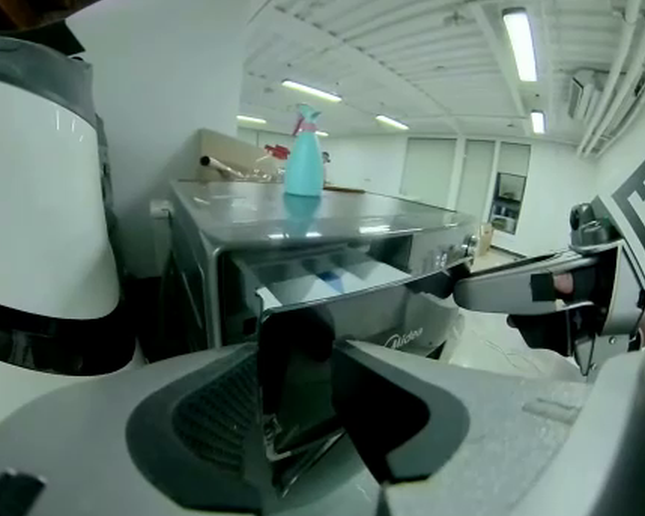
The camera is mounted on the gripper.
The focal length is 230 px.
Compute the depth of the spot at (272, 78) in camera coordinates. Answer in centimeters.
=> 319.3cm
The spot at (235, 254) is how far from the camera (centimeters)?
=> 14.2cm
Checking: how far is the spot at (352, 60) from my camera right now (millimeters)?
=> 2432mm
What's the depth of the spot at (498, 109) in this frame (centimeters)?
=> 296.5cm
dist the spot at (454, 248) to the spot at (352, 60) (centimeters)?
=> 336.4cm
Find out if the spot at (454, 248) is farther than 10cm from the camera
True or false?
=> true
